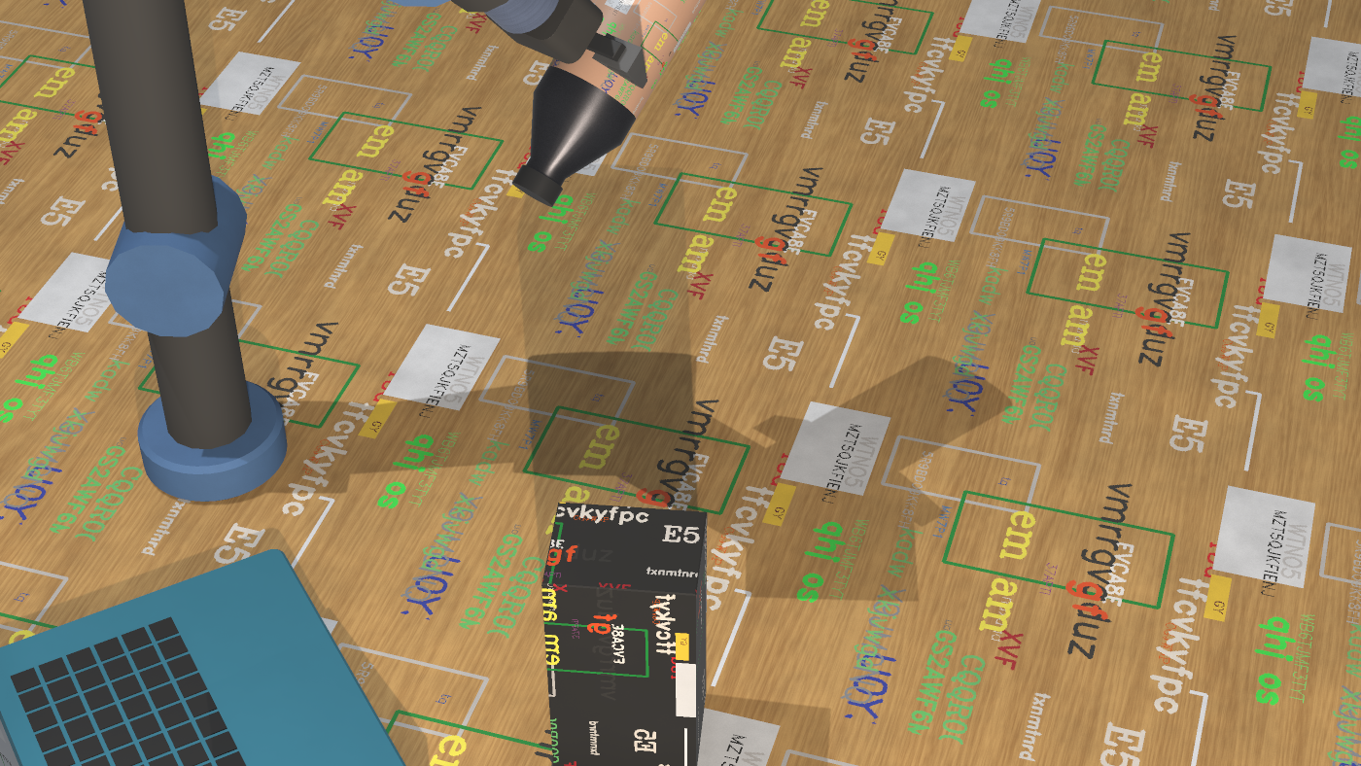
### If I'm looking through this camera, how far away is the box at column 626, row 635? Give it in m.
1.36 meters

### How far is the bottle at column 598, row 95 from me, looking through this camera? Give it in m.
1.40 meters

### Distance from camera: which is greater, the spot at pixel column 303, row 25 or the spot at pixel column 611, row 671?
The spot at pixel column 303, row 25

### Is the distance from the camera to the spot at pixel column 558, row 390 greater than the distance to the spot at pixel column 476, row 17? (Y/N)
N

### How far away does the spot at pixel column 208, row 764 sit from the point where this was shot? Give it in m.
1.44 meters

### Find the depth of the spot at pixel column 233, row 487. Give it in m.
1.63 meters

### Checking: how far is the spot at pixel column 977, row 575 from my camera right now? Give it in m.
1.58 meters

